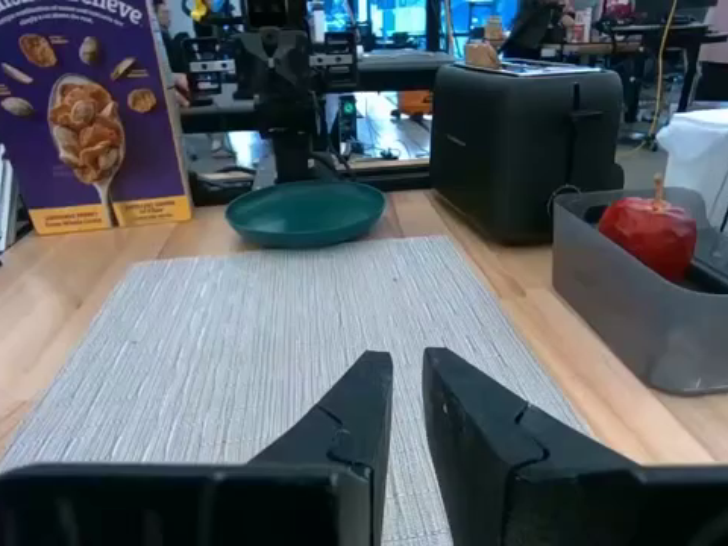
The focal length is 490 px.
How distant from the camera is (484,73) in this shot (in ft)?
1.743

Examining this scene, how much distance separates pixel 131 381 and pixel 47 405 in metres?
0.054

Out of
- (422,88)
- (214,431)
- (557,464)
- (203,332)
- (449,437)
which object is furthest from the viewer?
(422,88)

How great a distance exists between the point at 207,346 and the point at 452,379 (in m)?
0.341

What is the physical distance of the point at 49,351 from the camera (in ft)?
1.296

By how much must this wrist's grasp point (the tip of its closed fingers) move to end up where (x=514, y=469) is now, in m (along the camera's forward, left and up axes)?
(-0.049, -0.008, -0.005)

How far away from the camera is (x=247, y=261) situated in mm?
541

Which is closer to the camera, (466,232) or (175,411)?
(175,411)

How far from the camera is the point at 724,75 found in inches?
169.10

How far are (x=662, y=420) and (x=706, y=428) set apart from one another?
2.5cm

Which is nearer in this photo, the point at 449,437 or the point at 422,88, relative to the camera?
the point at 449,437

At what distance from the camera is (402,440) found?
299mm

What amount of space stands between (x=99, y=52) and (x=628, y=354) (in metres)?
0.632

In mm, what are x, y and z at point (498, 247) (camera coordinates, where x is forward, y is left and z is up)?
(553, -151, 28)

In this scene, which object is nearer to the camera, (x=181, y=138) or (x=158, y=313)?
(x=158, y=313)

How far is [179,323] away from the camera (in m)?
0.427

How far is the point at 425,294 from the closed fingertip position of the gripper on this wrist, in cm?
35.4

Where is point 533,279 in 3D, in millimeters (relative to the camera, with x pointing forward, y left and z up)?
(482, -166, -7)

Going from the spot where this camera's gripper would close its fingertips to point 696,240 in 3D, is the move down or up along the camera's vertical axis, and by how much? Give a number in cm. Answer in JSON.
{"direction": "up", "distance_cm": 4.8}

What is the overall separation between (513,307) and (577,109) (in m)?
0.204

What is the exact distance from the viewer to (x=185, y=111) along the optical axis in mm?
712

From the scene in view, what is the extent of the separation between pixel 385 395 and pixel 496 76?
1.620 feet

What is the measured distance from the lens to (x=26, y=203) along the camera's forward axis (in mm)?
629

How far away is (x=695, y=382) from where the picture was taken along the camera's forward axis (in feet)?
1.040

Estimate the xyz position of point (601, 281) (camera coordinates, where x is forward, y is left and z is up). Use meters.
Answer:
(0.377, -0.183, -0.006)

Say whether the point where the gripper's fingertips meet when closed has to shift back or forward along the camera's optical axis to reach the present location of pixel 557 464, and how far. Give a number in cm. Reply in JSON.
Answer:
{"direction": "back", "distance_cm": 5.1}

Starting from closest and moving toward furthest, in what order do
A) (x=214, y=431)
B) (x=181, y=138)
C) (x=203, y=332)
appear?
(x=214, y=431)
(x=203, y=332)
(x=181, y=138)
